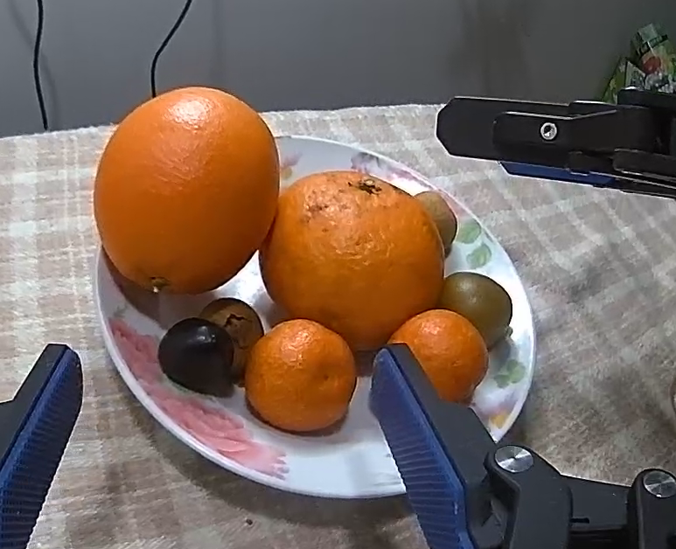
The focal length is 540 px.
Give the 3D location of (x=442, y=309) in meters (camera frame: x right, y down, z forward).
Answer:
(0.037, 0.013, 0.187)

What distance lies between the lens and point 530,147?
0.150m

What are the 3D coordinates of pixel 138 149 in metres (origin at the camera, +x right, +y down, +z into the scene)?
(-0.062, -0.039, 0.157)

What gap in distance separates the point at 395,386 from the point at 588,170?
8.3cm

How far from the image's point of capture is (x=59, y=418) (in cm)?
9.7

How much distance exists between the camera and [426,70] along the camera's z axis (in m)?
0.616

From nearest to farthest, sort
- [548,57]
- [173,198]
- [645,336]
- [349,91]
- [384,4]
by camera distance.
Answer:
[173,198] → [645,336] → [384,4] → [349,91] → [548,57]

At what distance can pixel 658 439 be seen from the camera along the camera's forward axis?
23.3 centimetres

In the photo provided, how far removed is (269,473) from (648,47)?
2.971 feet

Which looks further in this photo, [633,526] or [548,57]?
[548,57]

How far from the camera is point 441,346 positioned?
174 mm

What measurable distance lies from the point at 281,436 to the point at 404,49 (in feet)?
1.696

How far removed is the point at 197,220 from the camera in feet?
0.532

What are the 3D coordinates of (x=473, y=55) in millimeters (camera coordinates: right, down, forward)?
(183, -270, 632)

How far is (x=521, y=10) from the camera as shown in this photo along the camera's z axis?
24.03 inches

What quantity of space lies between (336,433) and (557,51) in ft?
2.353

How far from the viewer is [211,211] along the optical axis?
16.4 cm

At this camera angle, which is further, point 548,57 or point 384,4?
point 548,57

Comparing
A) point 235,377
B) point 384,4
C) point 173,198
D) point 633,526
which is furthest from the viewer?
point 384,4

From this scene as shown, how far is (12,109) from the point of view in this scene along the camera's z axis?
0.412 metres

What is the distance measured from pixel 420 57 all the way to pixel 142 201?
523 millimetres

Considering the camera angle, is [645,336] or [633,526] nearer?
[633,526]

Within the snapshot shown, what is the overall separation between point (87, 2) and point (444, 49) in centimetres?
41.4
